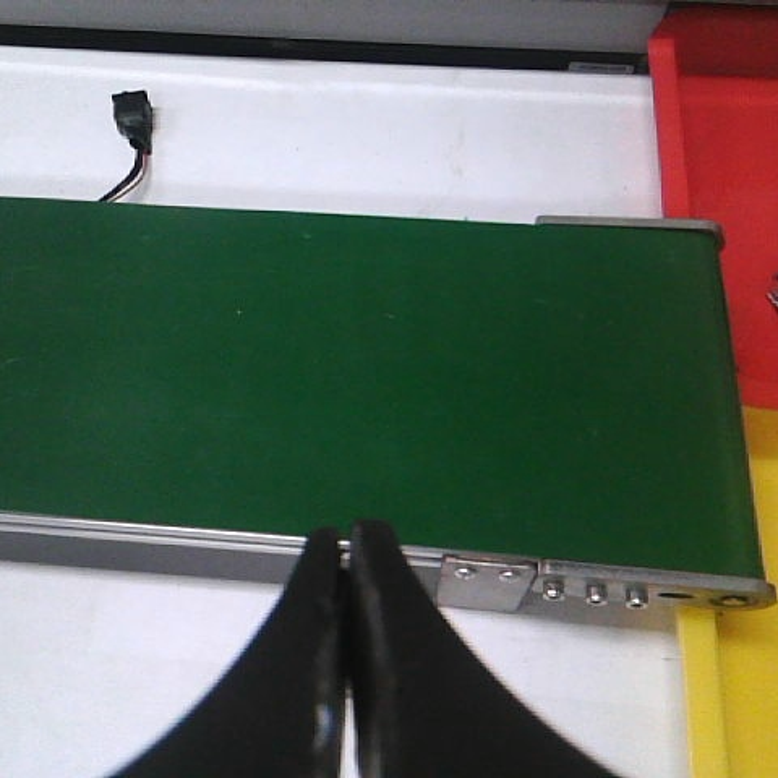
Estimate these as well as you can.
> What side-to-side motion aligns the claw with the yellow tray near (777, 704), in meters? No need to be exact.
right by 0.17 m
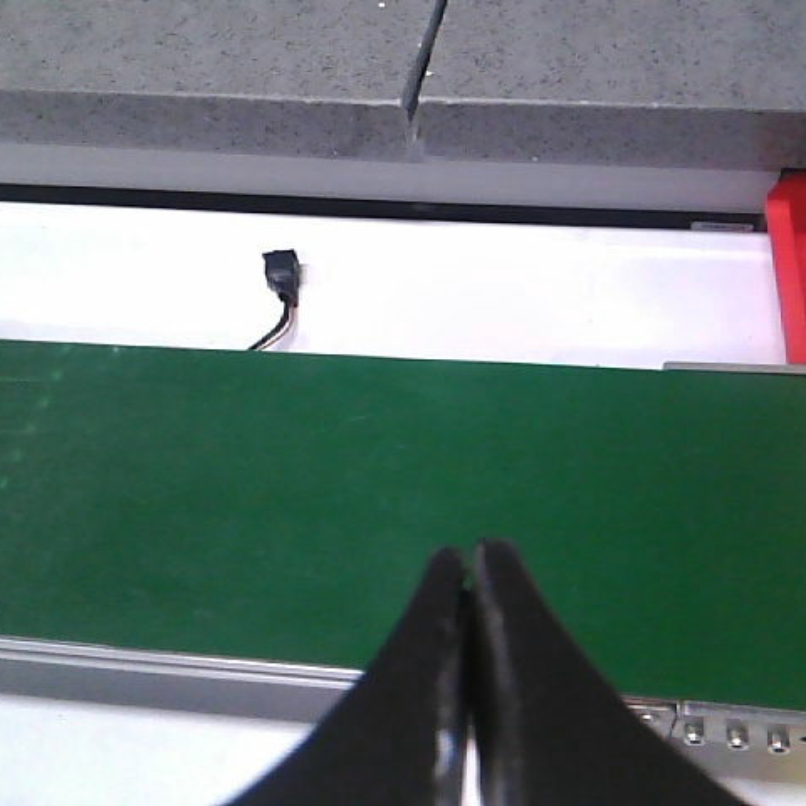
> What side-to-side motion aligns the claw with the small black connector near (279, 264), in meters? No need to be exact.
left by 0.12 m
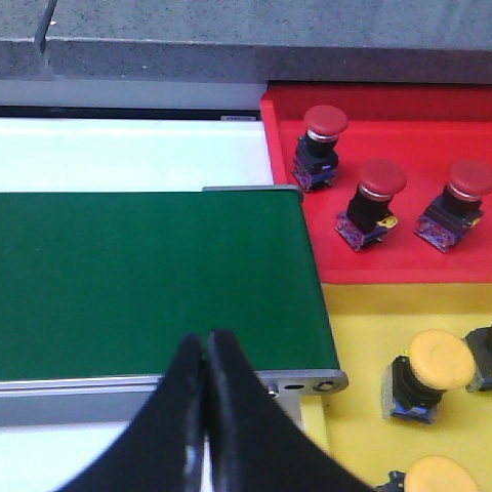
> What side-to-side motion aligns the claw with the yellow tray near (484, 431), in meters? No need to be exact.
right by 0.19 m
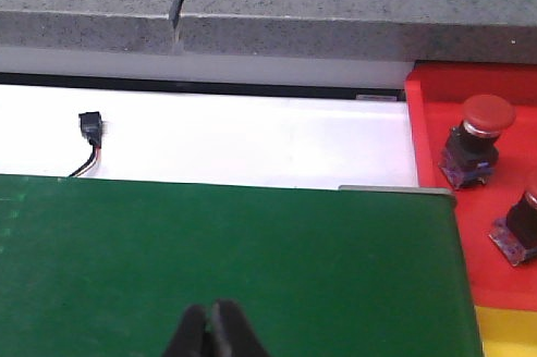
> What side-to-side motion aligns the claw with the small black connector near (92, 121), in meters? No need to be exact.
left by 0.12 m
